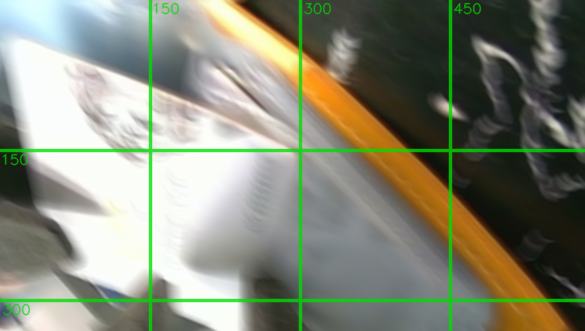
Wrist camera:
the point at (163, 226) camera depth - 146 millimeters
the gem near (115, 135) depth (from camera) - 132 millimeters
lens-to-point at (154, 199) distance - 141 millimeters
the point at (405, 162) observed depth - 100 millimeters
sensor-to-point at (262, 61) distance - 109 millimeters
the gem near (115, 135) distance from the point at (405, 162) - 59 millimeters
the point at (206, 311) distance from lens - 165 millimeters
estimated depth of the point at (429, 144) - 100 millimeters
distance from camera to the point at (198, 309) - 166 millimeters
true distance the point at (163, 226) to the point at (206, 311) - 30 millimeters
